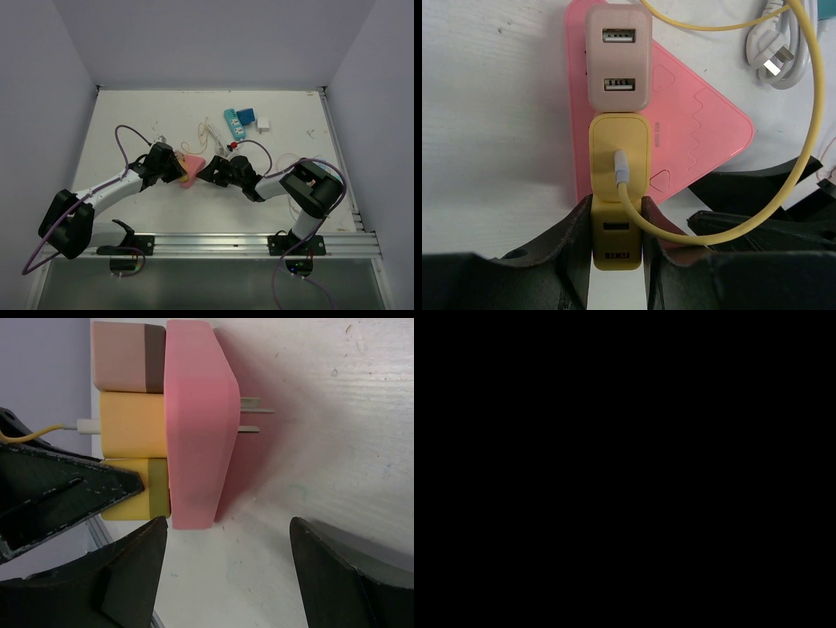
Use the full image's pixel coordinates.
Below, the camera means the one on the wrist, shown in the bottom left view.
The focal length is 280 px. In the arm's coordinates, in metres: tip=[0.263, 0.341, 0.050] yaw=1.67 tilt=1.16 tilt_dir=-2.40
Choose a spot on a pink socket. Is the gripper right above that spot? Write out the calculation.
Pink socket: at (200, 423)
Where the gripper would land: (277, 518)
Error right in the image ≈ 0.020 m (as if seen from straight overhead; perspective puts the point's pixel left of the landing spot)
Error up in the image ≈ 0.048 m
Image right, in the arm's axes = (cos(yaw), sin(yaw)) = (cos(1.67), sin(1.67)) = (-0.099, 0.995)
Image up, in the arm's axes = (-sin(yaw), cos(yaw)) = (-0.995, -0.099)
Move = error right * image right + error up * image up = 0.020 * (-0.099, 0.995) + 0.048 * (-0.995, -0.099) = (-0.050, 0.015) m
New position = tip + move = (0.263, 0.341) + (-0.050, 0.015) = (0.213, 0.356) m
Distance to move = sqrt((-0.050)^2 + 0.015^2) = 0.052 m
Lined up (within 0.02 m)? 0.052 >= 0.02, so no
